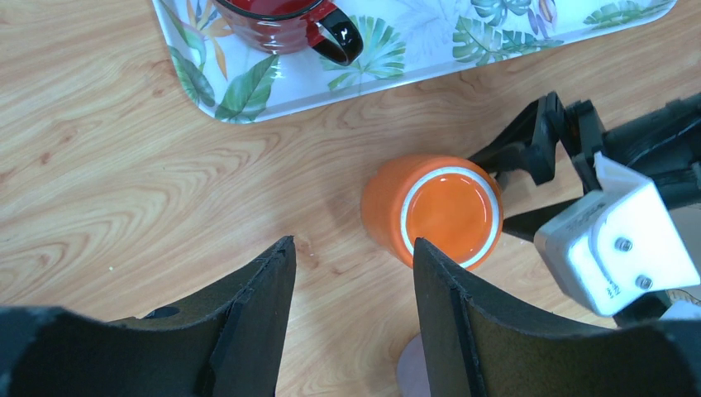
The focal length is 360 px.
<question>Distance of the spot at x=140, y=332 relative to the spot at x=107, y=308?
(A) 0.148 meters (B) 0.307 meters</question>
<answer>(B)</answer>
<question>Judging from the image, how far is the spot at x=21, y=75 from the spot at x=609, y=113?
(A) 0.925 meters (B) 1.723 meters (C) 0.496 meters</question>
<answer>(C)</answer>
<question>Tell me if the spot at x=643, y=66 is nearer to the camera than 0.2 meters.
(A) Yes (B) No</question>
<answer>(B)</answer>
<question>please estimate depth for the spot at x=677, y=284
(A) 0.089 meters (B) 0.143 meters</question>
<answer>(B)</answer>
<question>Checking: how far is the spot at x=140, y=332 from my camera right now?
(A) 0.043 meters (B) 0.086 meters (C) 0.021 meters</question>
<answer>(A)</answer>
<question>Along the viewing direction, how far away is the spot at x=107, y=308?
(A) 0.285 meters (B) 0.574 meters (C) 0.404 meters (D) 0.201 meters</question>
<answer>(A)</answer>
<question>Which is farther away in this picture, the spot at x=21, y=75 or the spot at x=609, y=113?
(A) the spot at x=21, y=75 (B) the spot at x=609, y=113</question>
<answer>(B)</answer>
